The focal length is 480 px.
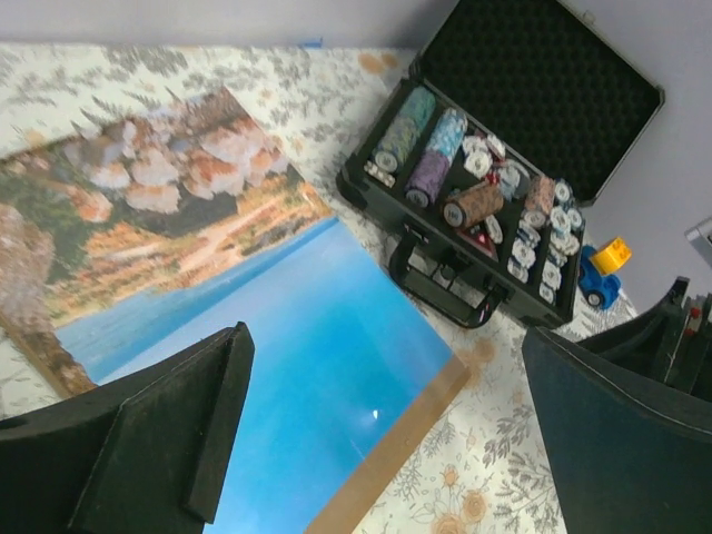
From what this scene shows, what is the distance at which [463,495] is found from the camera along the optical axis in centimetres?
46.5

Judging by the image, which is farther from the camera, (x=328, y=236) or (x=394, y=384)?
(x=328, y=236)

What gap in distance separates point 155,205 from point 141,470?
1.342 ft

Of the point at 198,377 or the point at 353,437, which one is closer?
the point at 198,377

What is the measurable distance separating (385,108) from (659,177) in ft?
1.51

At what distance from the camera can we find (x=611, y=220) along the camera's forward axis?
788mm

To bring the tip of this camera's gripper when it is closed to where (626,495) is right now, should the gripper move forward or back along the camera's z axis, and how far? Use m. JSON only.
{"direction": "back", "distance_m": 0.068}

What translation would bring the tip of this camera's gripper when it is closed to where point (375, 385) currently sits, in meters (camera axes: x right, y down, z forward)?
(0.010, 0.097, 0.323)

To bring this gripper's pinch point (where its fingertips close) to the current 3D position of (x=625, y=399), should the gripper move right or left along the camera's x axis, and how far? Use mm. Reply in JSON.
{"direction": "right", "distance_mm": 38}

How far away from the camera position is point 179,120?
0.51m

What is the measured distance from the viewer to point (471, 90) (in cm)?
64.9

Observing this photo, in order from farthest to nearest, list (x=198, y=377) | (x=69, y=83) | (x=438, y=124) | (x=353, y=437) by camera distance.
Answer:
(x=438, y=124)
(x=69, y=83)
(x=353, y=437)
(x=198, y=377)

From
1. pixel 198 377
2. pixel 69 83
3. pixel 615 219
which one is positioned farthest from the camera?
pixel 615 219

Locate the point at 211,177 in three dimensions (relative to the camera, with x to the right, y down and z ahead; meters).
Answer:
(-0.144, -0.090, 0.497)

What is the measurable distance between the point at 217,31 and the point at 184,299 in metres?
0.33

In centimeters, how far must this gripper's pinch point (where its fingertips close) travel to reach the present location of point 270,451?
29.9

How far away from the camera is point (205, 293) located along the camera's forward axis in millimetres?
441

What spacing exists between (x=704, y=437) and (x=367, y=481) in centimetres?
40.7

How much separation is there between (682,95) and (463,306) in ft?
1.57

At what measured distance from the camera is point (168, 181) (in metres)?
0.47

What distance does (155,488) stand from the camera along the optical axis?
0.09 m

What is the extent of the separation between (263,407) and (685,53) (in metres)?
0.73

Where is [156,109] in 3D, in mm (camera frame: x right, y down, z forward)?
(-202, -160, 503)

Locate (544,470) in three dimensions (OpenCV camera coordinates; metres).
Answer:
(0.213, 0.230, 0.520)

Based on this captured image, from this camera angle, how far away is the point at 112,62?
50.9 centimetres

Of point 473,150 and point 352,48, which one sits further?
point 352,48

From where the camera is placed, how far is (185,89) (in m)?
0.53
